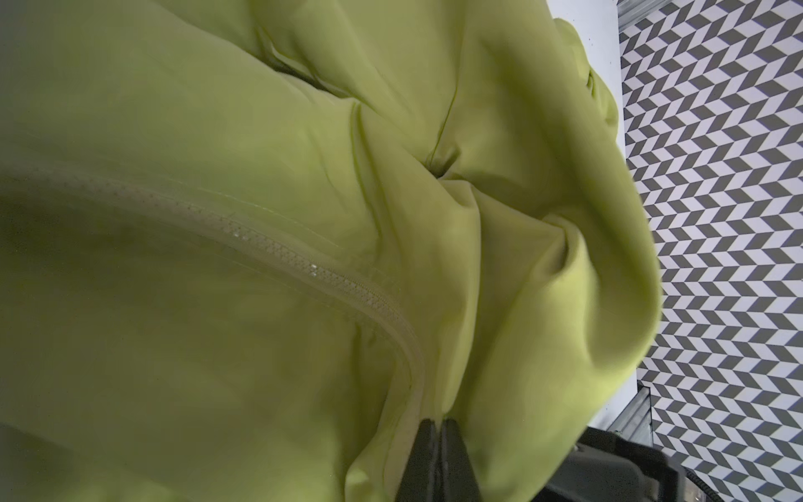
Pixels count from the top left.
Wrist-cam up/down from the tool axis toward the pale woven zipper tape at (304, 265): up
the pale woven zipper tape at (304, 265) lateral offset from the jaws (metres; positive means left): +0.053
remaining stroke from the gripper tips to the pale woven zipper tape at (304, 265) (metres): 0.051
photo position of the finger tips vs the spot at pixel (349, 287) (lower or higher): lower
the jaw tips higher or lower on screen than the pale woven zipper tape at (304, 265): lower
